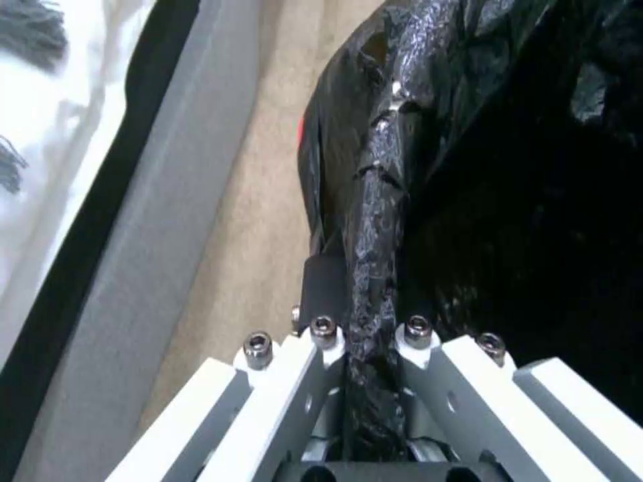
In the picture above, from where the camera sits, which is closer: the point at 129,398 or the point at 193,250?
the point at 129,398

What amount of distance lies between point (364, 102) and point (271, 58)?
2.432ft

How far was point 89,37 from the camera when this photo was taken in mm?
305

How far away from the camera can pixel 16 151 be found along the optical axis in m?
0.240

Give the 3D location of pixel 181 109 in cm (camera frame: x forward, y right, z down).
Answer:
(49.8, -21.7, -15.3)

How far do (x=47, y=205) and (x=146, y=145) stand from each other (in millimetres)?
194

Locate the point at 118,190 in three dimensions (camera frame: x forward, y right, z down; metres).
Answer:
(0.408, -0.257, -0.050)

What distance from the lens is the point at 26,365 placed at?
30.8cm

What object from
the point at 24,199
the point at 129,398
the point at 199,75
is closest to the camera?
the point at 24,199

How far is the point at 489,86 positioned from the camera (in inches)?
5.46

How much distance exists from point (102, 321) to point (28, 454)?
0.116m

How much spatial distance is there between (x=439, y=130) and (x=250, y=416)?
4.03 inches

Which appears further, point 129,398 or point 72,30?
point 129,398

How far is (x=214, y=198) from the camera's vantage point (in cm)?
60.9

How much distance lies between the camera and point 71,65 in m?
0.286

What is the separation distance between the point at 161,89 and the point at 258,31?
1.216 feet

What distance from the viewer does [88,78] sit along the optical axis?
1.001 feet

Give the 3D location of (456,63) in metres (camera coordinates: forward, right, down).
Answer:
(0.126, 0.052, -0.052)

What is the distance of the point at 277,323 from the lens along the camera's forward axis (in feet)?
1.706

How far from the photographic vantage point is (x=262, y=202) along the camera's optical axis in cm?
62.1

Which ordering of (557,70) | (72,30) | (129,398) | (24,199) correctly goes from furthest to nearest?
(129,398), (72,30), (24,199), (557,70)

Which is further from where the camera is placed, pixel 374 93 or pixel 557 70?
pixel 557 70

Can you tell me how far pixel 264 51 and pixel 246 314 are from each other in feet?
1.691
